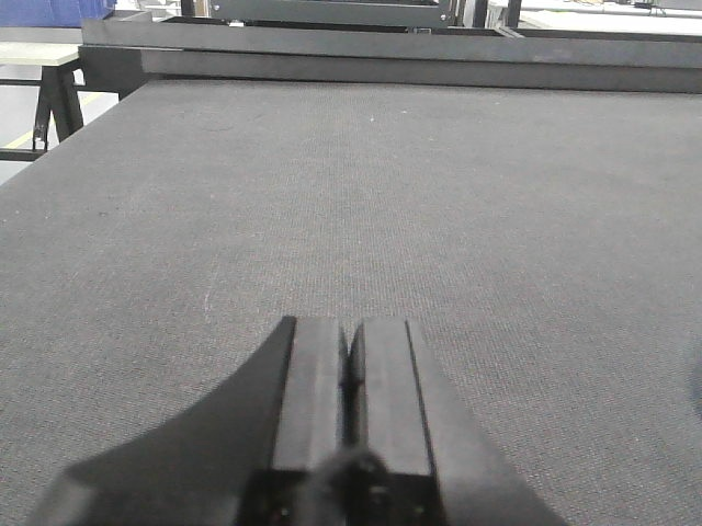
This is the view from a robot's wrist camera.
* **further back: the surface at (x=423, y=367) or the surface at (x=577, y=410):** the surface at (x=577, y=410)
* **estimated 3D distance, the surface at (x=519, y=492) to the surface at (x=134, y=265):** 0.356 m
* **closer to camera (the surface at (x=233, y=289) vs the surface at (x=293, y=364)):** the surface at (x=293, y=364)
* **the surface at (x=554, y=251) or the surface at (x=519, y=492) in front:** the surface at (x=519, y=492)
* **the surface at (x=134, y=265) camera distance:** 0.382 m
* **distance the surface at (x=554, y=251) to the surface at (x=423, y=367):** 0.358 m
